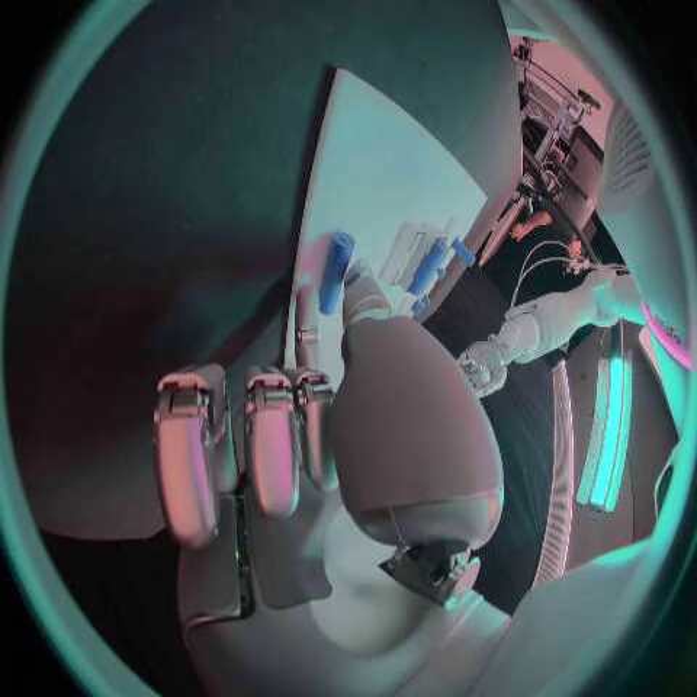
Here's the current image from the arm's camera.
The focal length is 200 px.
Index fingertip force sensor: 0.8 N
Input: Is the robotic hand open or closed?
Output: The robotic hand is partly closed, with its fingers curled.
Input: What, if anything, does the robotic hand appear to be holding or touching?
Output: The robotic hand appears to have a blue cylindrical object between its thumb and a finger.
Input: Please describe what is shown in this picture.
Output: A fisheye view shows a pale robotic hand with curled fingers near blue objects and a white board on a dark surface, with another robotic arm and equipment visible to the right.
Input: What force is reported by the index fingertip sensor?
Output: The index fingertip sensor reports a force of 0.8 N.
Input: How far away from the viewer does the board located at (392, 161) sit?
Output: 10.5 centimeters
